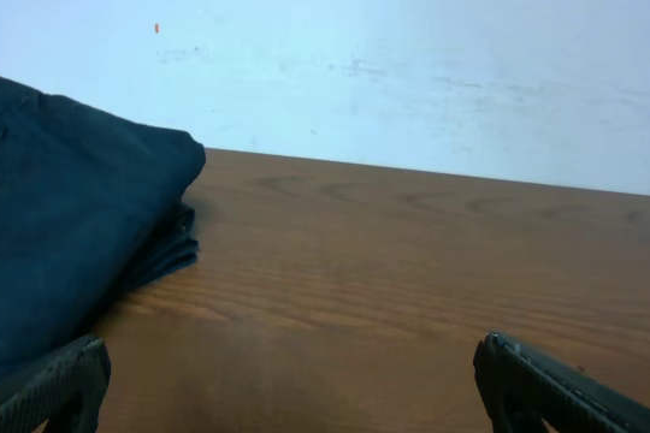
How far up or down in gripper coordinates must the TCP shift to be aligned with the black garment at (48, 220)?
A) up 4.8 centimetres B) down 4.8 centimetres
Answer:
B
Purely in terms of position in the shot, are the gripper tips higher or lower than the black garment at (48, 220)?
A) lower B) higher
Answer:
A
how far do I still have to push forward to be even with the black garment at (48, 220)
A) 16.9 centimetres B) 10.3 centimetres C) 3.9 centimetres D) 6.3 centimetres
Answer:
A
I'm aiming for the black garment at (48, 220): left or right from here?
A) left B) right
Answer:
A
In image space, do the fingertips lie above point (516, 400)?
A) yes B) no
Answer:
A
